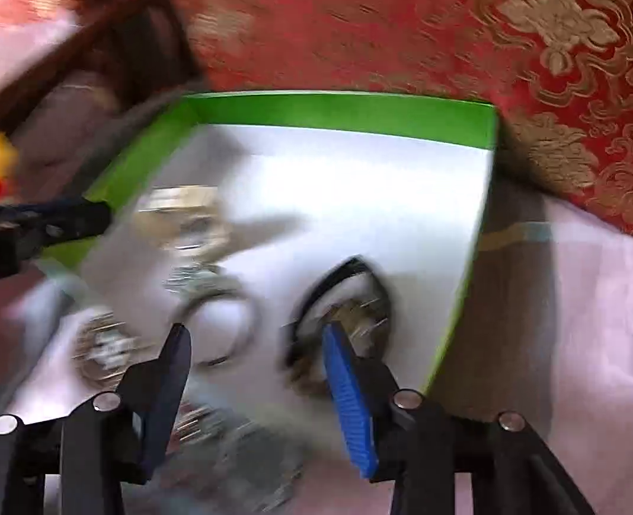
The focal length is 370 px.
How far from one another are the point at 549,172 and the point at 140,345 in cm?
31.1

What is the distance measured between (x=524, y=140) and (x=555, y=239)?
0.212 ft

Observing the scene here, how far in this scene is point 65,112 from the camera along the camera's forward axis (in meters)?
0.262

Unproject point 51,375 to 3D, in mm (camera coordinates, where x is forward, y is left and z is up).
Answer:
(235, 217, -105)

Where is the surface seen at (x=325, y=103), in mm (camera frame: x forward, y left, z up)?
(252, -9, 112)

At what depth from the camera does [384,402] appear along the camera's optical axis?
8.0 centimetres

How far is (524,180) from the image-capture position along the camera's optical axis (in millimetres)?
224

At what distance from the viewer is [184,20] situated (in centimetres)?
24.3

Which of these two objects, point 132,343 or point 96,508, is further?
point 132,343

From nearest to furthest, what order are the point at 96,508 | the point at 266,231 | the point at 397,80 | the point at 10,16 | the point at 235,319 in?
the point at 96,508 < the point at 397,80 < the point at 235,319 < the point at 266,231 < the point at 10,16

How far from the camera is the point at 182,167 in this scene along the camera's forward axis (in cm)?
33.1

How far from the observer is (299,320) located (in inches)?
8.12

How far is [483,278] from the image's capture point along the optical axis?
20.8 centimetres

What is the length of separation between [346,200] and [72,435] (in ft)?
0.809

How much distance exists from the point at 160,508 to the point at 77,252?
20.8 centimetres

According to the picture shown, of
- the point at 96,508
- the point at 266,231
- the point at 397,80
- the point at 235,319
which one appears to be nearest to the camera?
the point at 96,508

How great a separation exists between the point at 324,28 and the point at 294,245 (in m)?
0.153

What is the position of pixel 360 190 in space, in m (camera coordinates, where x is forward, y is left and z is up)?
(0.278, -0.034, 0.052)

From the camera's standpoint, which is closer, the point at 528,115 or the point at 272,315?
the point at 528,115

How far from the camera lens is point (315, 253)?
25.8cm

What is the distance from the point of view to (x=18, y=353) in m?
0.247

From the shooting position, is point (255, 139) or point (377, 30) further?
point (255, 139)

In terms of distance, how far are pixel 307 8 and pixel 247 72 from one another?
0.298 feet
